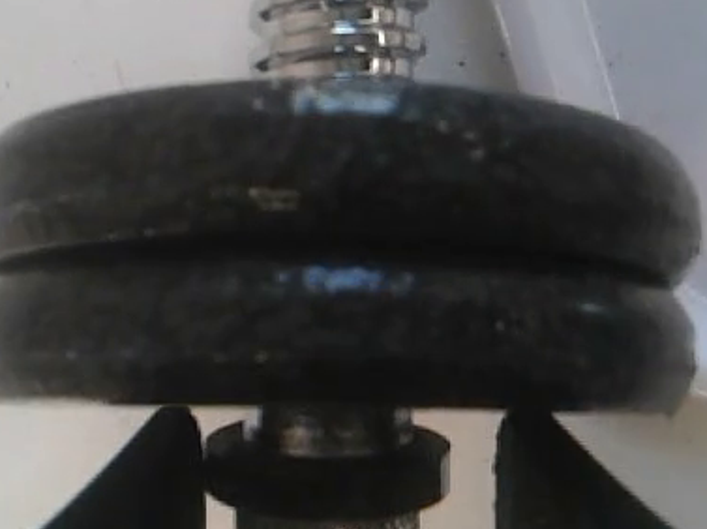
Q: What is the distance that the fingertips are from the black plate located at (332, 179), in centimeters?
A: 5.8
